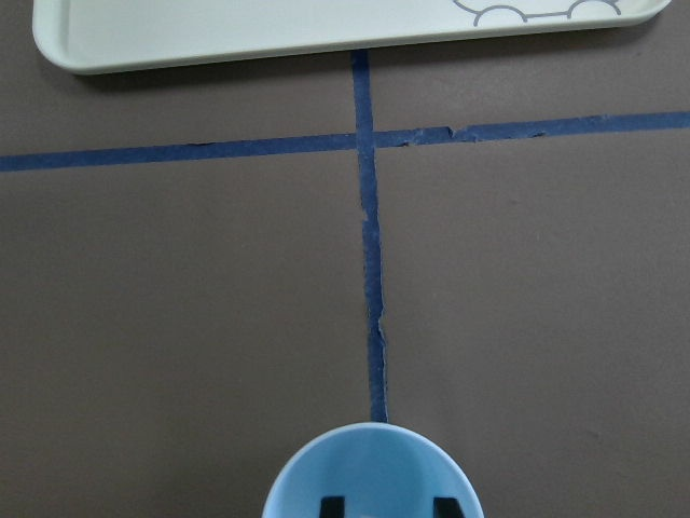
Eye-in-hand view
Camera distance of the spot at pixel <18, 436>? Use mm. 263 millimeters
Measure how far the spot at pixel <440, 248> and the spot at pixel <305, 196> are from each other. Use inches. 3.2 inches
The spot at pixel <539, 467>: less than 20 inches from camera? Yes
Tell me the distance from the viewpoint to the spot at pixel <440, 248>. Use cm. 27.1 centimeters
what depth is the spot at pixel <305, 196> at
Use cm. 28.0 centimeters
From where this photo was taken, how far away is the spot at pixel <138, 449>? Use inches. 10.2 inches
